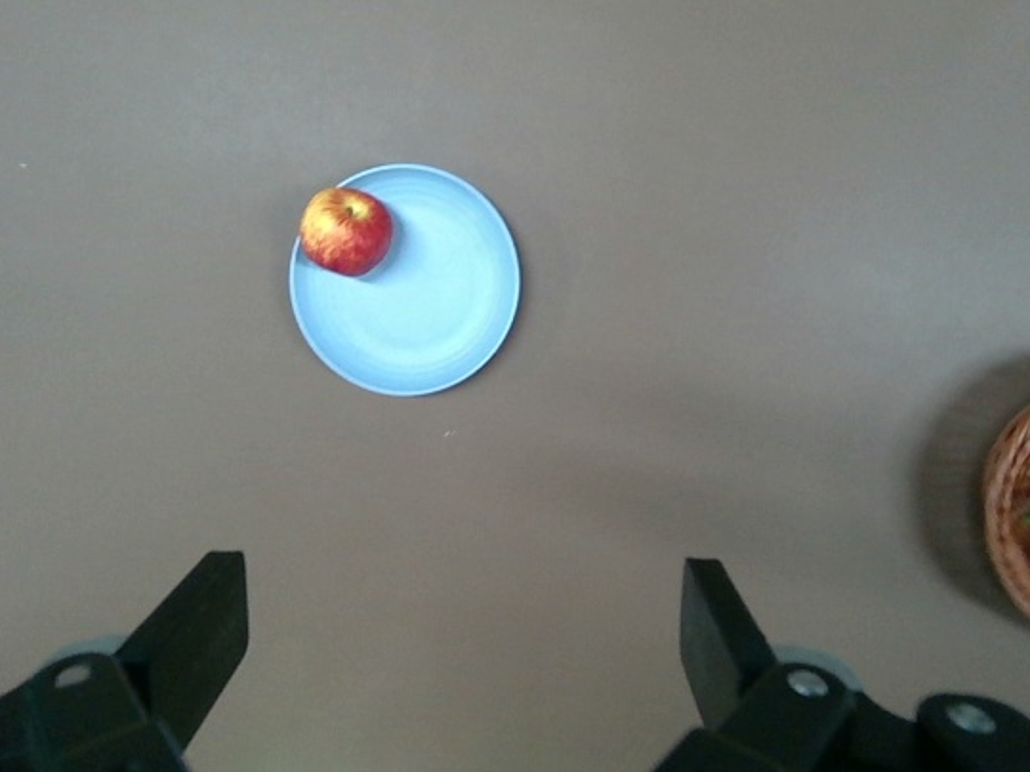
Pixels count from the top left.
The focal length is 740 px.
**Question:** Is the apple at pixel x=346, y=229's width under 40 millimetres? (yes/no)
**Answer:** No

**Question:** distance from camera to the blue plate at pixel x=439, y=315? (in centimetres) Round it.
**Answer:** About 66 centimetres

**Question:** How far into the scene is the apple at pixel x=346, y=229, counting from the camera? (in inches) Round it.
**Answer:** About 23 inches

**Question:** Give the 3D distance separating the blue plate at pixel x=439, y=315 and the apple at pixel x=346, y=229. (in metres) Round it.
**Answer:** About 0.12 metres

